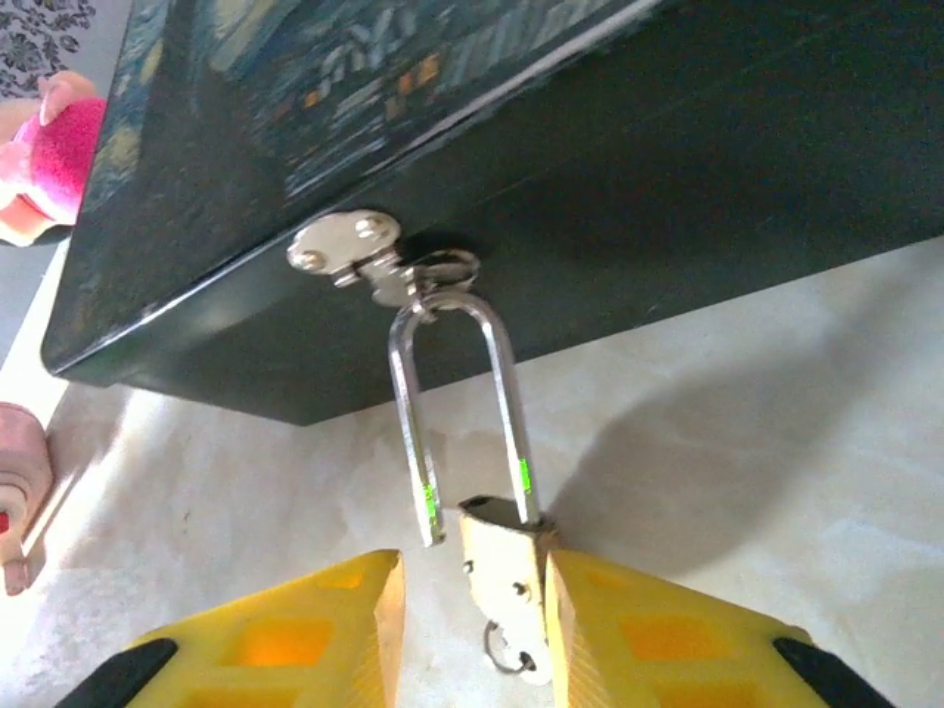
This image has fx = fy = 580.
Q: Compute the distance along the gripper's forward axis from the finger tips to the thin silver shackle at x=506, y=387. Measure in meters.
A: 0.038 meters.
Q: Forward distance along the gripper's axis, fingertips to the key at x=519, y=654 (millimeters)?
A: 22 millimeters.
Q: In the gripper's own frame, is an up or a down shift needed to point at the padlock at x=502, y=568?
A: Down.
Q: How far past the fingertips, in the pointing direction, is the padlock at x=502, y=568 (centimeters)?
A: 2.8 centimeters.
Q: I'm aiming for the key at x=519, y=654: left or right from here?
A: Right.
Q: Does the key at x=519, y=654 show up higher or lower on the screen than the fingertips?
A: Lower.
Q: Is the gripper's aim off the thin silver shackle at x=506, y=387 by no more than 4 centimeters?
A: Yes.
